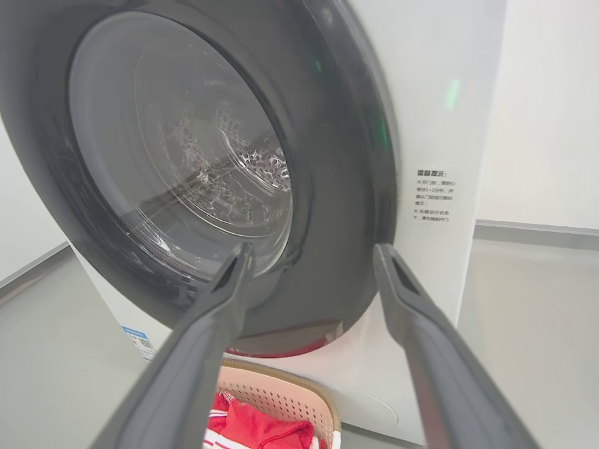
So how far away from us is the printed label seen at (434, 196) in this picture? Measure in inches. approx. 9 in
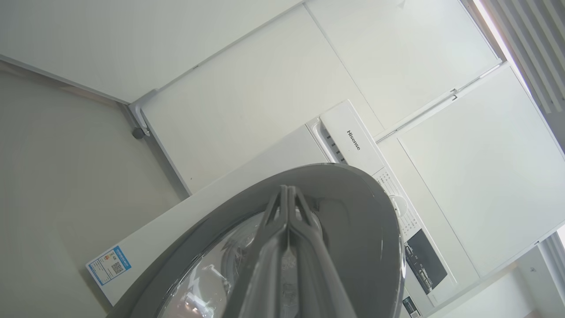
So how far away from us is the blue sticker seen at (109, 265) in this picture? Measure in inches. approx. 19 in
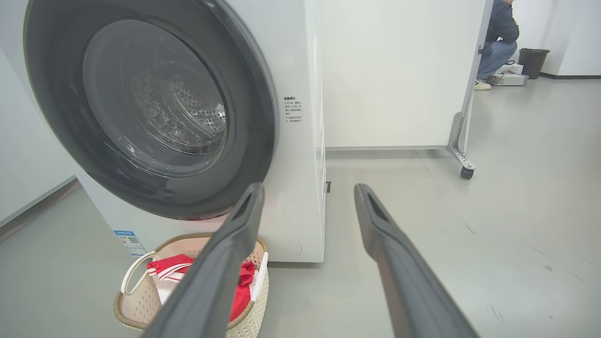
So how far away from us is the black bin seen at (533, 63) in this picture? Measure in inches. approx. 81 in
